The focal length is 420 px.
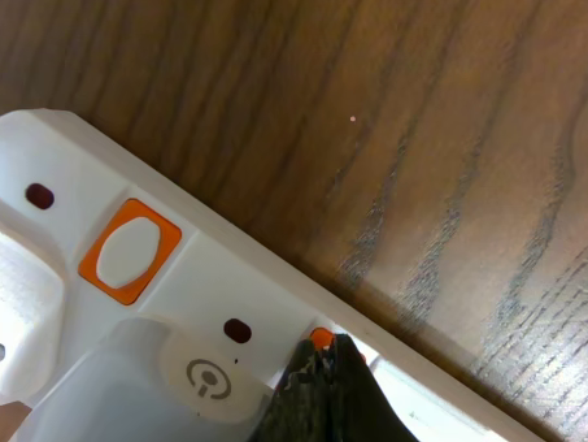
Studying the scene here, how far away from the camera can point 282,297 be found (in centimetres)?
10.7

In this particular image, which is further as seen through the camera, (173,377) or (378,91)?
(378,91)

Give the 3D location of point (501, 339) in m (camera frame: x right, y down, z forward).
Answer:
(0.061, 0.035, 0.120)

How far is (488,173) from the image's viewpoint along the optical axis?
0.369 feet

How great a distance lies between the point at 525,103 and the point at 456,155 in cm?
2.1

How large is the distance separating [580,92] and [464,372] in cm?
8.4

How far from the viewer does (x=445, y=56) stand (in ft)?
0.350

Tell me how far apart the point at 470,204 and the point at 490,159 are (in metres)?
0.013

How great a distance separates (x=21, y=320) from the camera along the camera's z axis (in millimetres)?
101

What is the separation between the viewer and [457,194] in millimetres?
115

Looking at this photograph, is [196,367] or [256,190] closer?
[196,367]

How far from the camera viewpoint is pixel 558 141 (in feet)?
0.353

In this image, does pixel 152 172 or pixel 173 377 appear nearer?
pixel 173 377

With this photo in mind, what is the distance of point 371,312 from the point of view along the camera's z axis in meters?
0.125

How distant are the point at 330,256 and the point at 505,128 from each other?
0.194 ft

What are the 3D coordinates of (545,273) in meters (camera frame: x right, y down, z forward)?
(0.070, 0.015, 0.114)

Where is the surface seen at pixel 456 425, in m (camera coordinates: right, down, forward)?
(0.043, 0.054, 0.109)

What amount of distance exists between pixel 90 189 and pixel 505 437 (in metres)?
0.126

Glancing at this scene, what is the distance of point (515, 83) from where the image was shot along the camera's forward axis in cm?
10.6

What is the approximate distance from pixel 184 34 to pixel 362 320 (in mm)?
92

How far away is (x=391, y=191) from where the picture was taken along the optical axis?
4.62 inches
